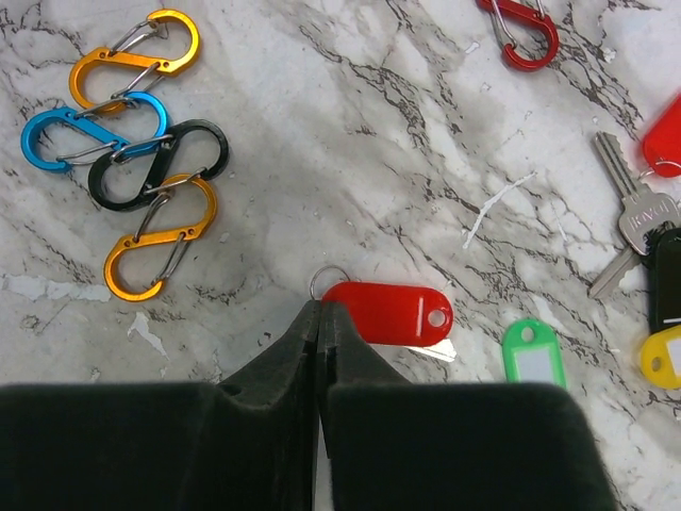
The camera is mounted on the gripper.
If you rotated this photo by 180 degrees, would the red-tagged key at pixel column 391, row 314 be the higher of the two, compared with the red clip at pixel column 537, row 20?
Answer: Yes.
Sweeping your eyes across from the left edge, would the red clip at pixel column 537, row 20 be seen before or after the midpoint?
Answer: After.
If you spun the picture half a turn, which of the red-tagged key at pixel column 391, row 314 or the red clip at pixel column 537, row 20 would sit lower in the frame?
Answer: The red clip.
Horizontally speaking, is the red clip at pixel column 537, row 20 between the red-tagged key at pixel column 391, row 314 and the right edge of the image?
Answer: Yes.
